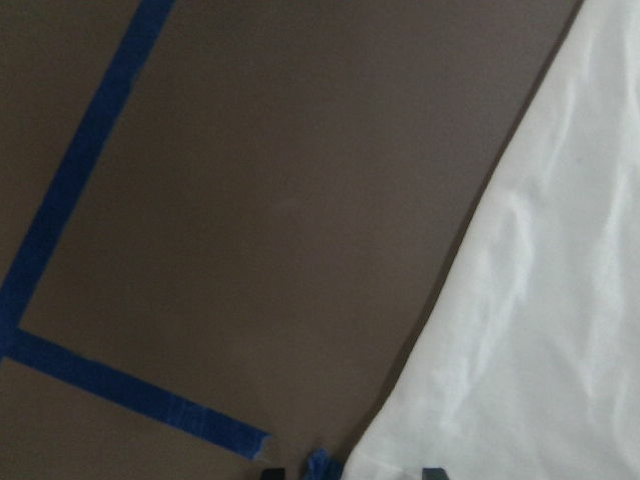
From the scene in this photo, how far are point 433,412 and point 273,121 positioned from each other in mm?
113

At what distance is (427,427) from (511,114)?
11.3cm

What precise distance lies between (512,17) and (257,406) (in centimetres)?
16.2

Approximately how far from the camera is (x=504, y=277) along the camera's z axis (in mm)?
163

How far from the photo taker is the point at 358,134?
0.526 ft

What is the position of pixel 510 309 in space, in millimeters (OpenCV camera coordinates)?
(67, 24, 163)

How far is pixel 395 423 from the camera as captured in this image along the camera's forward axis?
15.7 cm

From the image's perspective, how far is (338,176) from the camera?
0.523 ft

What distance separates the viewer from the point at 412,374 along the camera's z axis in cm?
15.9

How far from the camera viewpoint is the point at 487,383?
16.1 cm

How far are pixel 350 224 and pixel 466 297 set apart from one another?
0.157 feet

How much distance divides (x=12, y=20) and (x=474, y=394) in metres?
0.198

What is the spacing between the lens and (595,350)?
0.165 m

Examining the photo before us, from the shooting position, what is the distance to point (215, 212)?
0.512 feet

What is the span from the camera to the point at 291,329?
15.7cm

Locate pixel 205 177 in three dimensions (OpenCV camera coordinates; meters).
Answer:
(-0.038, -0.021, 0.156)

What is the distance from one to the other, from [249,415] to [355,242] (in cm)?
6.8

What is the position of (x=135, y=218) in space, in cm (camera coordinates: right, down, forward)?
(-6.1, -0.7, 15.4)
